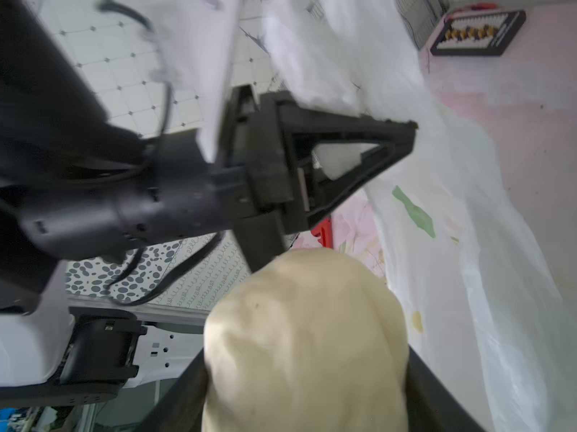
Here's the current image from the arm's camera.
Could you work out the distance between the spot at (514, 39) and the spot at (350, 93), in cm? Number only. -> 52
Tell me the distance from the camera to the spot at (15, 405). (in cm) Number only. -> 25
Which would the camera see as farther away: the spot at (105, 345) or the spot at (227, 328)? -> spot at (105, 345)
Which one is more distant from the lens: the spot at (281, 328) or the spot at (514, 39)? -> spot at (514, 39)
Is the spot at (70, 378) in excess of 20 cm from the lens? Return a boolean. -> True
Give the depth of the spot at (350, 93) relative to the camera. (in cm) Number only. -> 11
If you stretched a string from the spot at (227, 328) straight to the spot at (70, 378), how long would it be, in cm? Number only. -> 33
